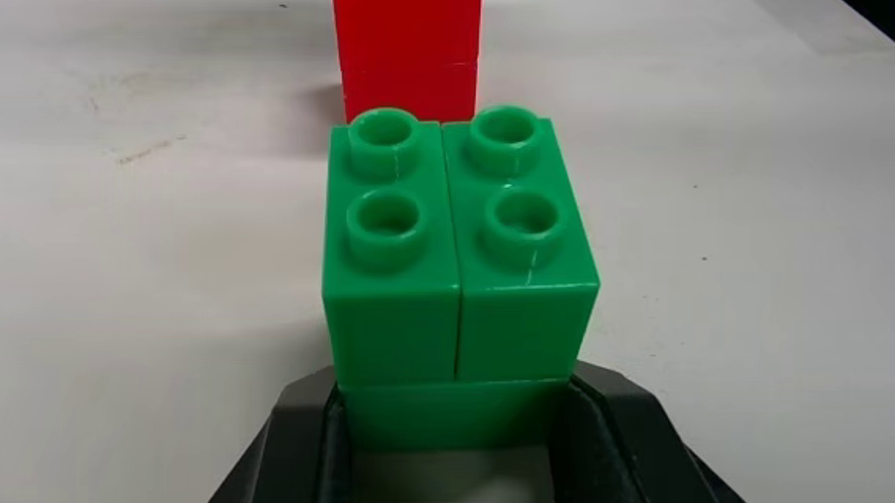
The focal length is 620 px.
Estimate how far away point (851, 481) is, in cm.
8.7
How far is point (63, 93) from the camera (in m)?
0.17
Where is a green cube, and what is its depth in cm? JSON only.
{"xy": [393, 281], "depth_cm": 7.6}
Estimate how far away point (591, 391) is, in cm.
8.6
